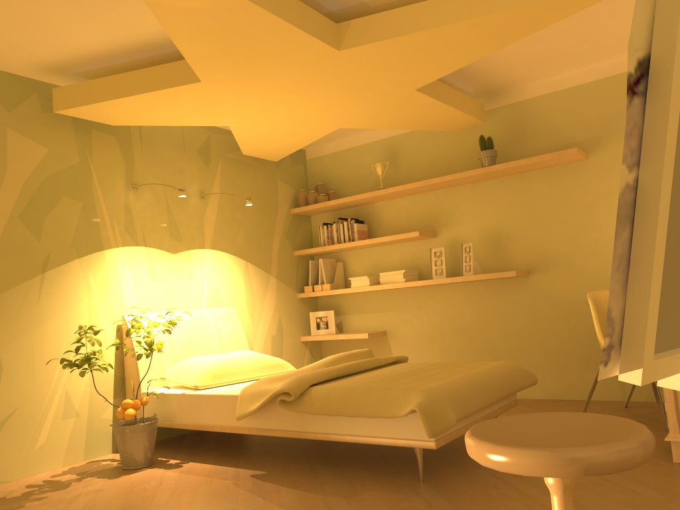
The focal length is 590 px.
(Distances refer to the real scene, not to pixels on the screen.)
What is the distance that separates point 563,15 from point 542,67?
1368mm

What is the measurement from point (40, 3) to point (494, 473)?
310cm

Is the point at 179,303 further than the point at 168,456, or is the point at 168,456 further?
the point at 179,303

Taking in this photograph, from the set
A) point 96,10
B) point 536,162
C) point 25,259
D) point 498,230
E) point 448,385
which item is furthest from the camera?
point 498,230

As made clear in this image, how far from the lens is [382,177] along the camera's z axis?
17.0 feet

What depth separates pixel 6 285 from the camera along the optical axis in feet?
11.2

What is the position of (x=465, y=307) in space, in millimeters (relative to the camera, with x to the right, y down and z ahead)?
(1032, 428, 4829)

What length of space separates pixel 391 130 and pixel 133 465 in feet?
11.3

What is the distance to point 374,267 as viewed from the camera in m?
5.36

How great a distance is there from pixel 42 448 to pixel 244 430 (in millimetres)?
1258

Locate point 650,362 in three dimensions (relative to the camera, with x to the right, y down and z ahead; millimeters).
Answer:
(275, 96, 521)

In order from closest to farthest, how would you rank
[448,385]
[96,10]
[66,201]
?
[448,385] < [96,10] < [66,201]

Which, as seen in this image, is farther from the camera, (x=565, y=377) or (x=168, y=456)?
(x=565, y=377)

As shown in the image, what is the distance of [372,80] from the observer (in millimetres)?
3526

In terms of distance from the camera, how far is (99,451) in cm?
375

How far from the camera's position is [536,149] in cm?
452

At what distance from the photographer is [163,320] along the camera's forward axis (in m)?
4.15

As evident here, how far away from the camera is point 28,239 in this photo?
3545mm

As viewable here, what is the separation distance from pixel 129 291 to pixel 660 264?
3.96m

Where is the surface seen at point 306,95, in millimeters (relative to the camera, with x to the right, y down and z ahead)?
(-210, -999, 3685)

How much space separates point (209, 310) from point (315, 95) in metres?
1.86

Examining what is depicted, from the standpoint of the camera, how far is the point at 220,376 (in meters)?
3.72

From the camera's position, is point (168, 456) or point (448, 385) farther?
point (168, 456)
